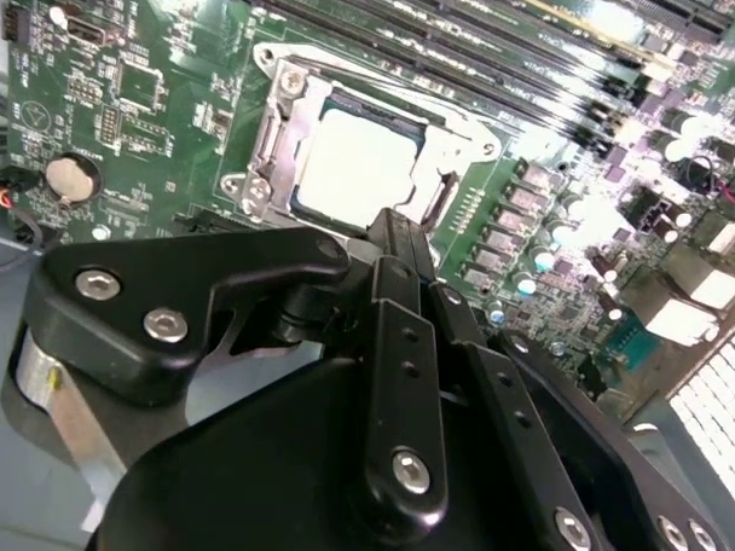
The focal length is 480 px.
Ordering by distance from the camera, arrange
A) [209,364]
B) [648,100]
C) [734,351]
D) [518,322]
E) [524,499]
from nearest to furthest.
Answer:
[524,499] < [209,364] < [648,100] < [734,351] < [518,322]

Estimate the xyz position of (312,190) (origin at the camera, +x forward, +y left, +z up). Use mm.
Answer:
(198, 23, 35)

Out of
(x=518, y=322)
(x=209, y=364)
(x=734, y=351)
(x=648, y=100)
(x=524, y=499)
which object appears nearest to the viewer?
(x=524, y=499)

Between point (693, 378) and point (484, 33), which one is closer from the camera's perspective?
point (484, 33)

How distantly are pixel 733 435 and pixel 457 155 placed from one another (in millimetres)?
148

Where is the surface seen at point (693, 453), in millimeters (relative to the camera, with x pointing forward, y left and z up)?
(193, -130, -71)

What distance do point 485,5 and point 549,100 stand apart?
0.140 feet

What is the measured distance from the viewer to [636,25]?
17.0 cm

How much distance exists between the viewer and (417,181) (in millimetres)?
196

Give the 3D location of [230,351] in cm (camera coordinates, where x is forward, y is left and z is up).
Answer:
(9.8, 2.8, -1.6)

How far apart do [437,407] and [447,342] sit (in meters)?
0.029

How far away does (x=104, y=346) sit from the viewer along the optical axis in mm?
66

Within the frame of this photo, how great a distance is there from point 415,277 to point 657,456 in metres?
0.152

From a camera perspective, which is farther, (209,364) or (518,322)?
(518,322)

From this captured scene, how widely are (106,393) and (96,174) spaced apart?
0.169m

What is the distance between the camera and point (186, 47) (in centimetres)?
17.9

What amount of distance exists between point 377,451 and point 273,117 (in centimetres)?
15.3

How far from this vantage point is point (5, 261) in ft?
0.686

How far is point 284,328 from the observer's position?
107 mm

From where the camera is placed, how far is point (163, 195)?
0.690ft

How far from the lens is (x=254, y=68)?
0.597 feet

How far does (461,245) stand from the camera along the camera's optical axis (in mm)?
218

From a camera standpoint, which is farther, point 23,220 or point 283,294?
point 23,220
